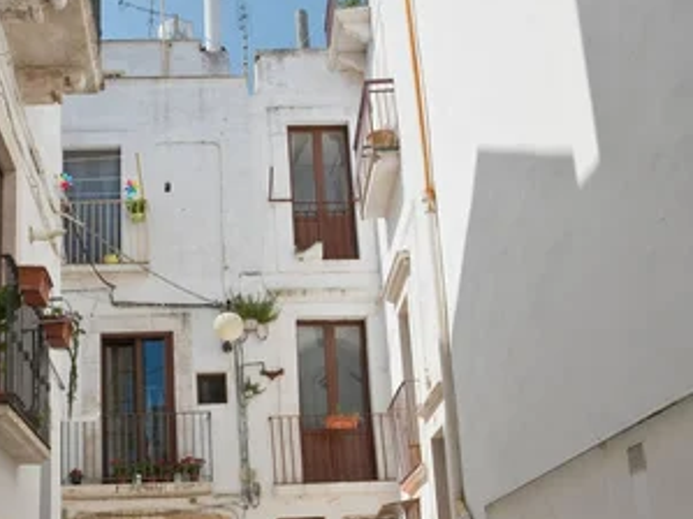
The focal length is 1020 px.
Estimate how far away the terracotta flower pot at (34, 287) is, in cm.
758.6
